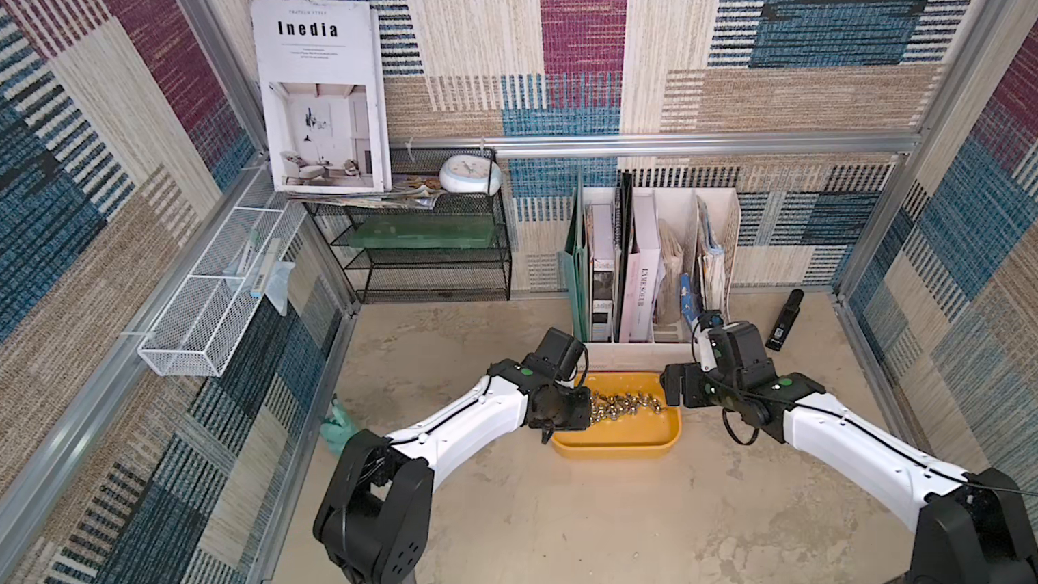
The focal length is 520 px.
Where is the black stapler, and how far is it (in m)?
(788, 313), 1.133 m
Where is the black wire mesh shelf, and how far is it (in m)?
(423, 240), 0.955 m
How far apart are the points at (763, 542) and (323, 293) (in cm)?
103.9
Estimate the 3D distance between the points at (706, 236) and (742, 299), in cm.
31.2
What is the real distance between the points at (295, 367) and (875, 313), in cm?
124.8
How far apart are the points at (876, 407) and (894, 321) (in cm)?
19.2
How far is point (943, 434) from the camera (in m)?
0.951
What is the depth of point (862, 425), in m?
0.550
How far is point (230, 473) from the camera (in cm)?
84.8
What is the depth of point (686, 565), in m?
0.846
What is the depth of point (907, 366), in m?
1.053
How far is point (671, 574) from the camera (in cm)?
84.0
